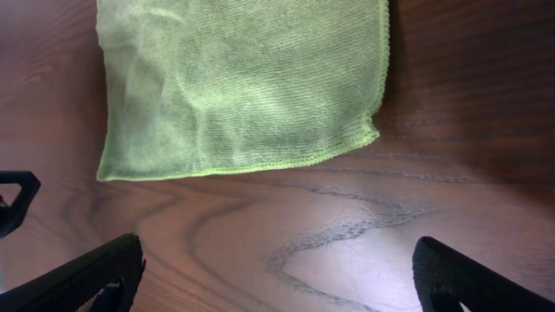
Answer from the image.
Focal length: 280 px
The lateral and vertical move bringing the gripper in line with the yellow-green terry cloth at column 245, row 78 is 20 millimetres to the left and 40 millimetres up.
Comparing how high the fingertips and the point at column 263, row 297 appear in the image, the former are higher.
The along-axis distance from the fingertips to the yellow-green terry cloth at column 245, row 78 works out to 117 millimetres.
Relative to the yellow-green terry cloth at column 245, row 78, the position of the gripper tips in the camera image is lower.
